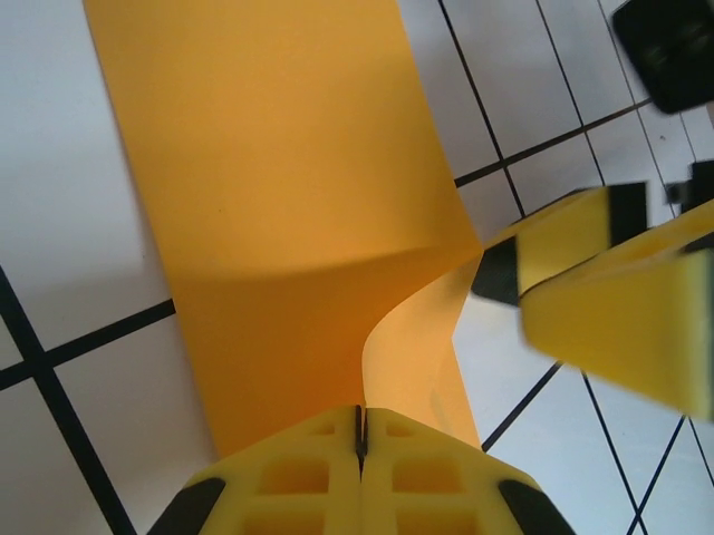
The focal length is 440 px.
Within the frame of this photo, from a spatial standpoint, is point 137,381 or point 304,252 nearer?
point 137,381

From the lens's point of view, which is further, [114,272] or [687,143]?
[687,143]

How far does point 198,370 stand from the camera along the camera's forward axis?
0.116m

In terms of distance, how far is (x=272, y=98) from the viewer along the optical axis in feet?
0.472

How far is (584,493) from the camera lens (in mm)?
208

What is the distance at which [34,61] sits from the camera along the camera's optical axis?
0.346 ft

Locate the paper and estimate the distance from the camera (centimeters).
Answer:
(279,201), 13.9 centimeters

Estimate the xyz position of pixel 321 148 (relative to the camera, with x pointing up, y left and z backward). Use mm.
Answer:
(42, 11, -153)

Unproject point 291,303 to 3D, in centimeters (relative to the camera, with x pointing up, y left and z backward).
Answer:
(-1.0, 1.9, -13.6)

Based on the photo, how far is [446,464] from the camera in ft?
0.228

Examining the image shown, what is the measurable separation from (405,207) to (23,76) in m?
0.122

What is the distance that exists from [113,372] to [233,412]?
0.106 ft

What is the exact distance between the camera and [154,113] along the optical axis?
0.120m

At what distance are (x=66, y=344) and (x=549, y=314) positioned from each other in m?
0.113

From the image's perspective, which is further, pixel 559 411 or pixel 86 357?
pixel 559 411

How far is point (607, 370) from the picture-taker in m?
0.098

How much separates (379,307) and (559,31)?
0.239 m

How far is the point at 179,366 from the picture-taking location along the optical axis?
0.372 ft
